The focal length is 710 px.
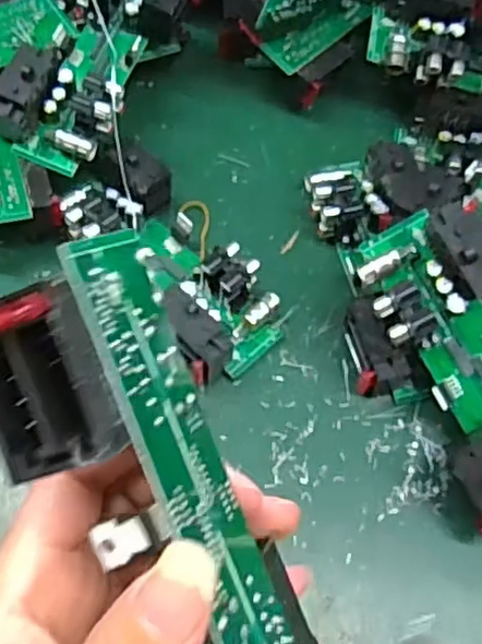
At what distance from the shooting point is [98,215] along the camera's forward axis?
36.0 cm

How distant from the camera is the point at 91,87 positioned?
356 millimetres

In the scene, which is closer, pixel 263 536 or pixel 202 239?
pixel 263 536

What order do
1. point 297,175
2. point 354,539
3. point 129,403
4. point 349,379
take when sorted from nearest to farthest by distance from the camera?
point 129,403 < point 354,539 < point 349,379 < point 297,175

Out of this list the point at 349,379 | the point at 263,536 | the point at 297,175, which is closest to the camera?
the point at 263,536

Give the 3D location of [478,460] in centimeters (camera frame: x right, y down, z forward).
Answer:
(9.8, 5.7, 30.1)

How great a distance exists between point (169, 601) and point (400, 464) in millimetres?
205

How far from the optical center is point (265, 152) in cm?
41.6

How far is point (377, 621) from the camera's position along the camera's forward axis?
0.30 metres

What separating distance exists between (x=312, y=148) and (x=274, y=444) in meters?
0.18

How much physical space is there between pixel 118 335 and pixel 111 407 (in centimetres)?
1.8

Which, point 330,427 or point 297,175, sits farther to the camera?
point 297,175

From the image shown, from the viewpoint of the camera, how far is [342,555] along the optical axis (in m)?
0.32

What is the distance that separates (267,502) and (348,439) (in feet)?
0.46

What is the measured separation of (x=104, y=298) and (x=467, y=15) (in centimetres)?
32.7

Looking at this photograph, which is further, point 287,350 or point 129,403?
point 287,350

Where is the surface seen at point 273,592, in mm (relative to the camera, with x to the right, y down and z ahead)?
(9, 75, 201)

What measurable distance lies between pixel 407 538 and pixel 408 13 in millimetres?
288

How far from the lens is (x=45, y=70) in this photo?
350 mm

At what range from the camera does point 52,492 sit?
200mm

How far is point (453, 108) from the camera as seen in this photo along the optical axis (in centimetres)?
40.8

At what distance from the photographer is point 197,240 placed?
0.39 metres

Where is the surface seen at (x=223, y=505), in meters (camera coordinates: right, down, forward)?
(-0.005, 0.049, 0.191)
